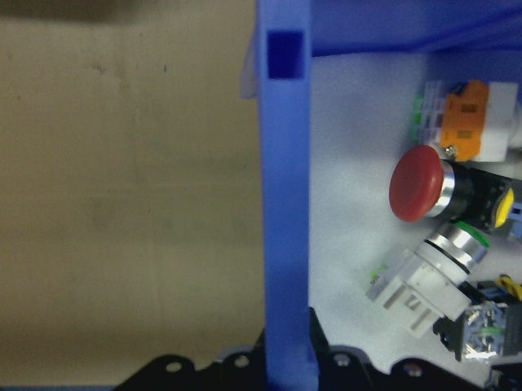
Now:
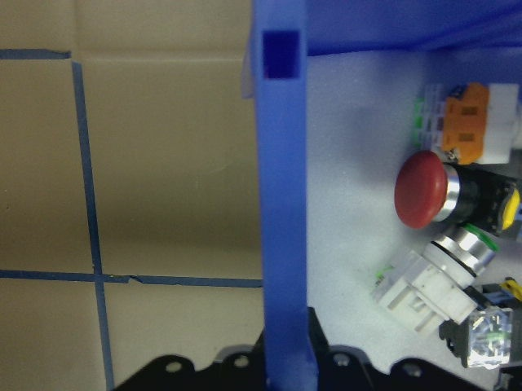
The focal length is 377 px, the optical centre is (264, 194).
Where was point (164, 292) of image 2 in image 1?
out of view
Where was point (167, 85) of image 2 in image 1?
[2, 220]
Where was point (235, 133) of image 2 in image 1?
[74, 261]
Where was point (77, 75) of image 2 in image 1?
out of view
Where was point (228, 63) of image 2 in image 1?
[59, 200]
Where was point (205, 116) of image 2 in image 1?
[43, 247]
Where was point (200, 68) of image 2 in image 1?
[32, 205]
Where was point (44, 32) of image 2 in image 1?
out of view
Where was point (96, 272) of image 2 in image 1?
out of view
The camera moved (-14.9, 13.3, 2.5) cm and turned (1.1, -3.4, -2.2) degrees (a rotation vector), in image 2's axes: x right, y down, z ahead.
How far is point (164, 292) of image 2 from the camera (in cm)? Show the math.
Match in image 1: out of view, so can't triangulate
Estimated depth: about 42.4 cm
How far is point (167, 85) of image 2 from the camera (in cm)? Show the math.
Match in image 1: (2, 220)
Lens distortion: small
Without the rotation = (2, 220) rotated by (-1.1, 3.4, 2.2) degrees = (33, 217)
Parallax in x = 33 - 167 = -134 px
Pixels from centre = 33 - 264 = -231 px
Depth = (focal length * move right - pixels from centre * move ahead) / parallax = (377 * (-14.9) - (-231) * 2.5) / (-134) = (-5617.3 - (-577.5)) / (-134) = -5039.8 / (-134) = 37.6 cm
